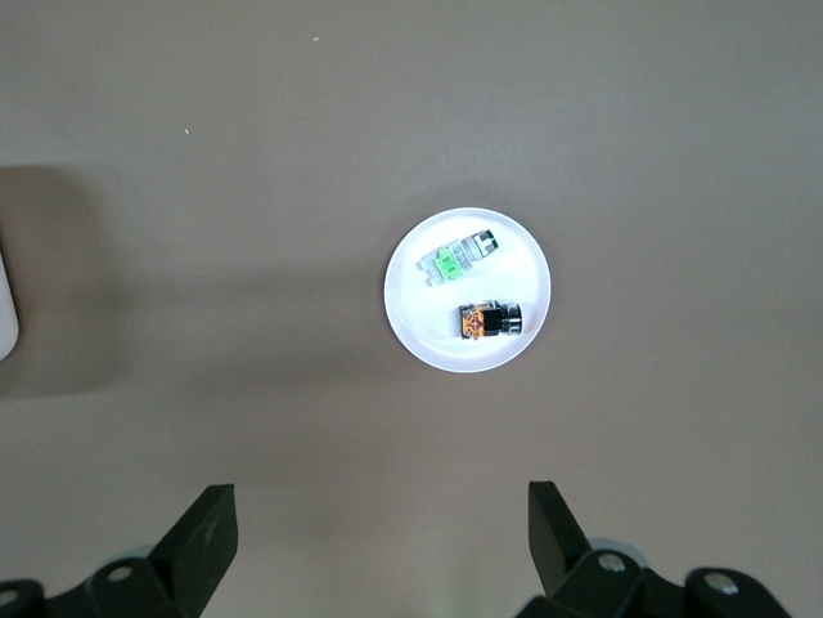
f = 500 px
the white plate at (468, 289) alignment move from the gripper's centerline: right by 8 cm / up by 4 cm
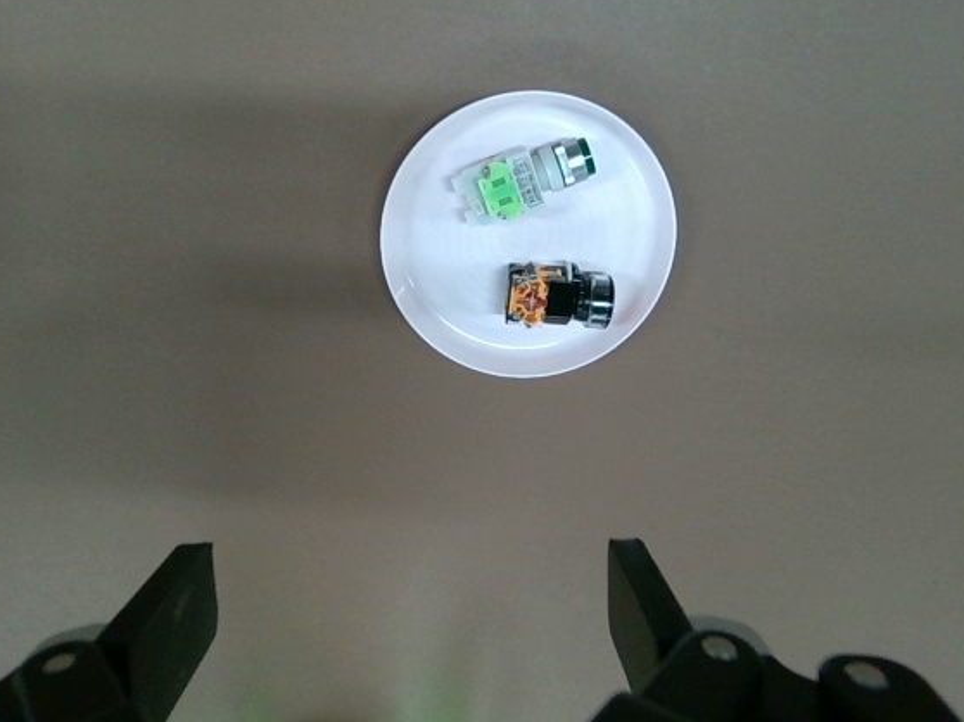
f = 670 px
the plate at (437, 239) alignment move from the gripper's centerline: right by 0 cm / up by 7 cm
